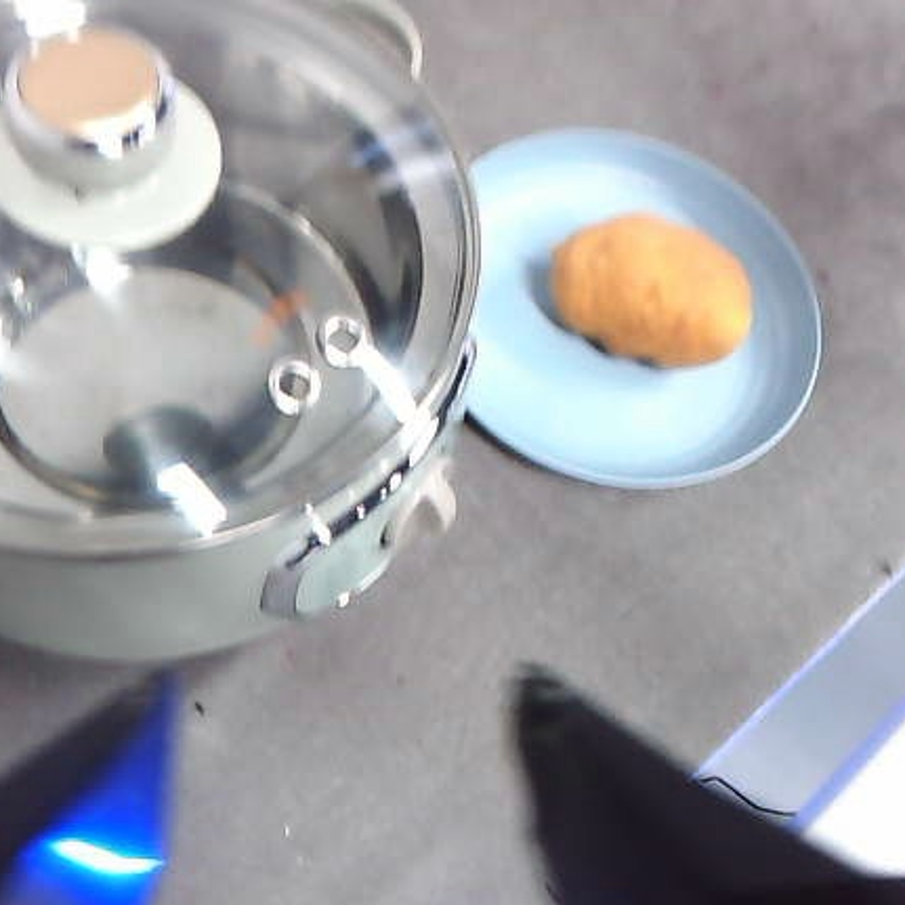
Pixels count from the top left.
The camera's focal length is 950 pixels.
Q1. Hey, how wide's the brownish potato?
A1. About 6.2 centimeters.

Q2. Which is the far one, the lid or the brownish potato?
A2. The brownish potato.

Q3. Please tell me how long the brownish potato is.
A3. About 9.2 centimeters.

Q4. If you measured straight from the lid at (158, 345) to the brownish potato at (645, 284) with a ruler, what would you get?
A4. About 22.6 centimeters.

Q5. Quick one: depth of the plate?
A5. About 45.4 centimeters.

